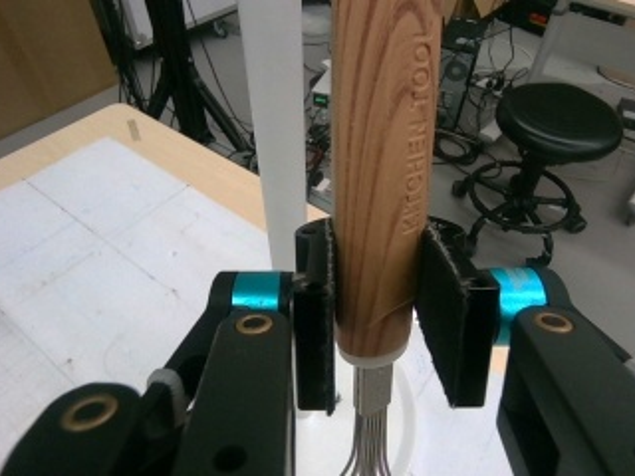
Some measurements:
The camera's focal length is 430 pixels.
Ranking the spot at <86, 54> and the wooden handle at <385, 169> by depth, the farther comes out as the spot at <86, 54>.
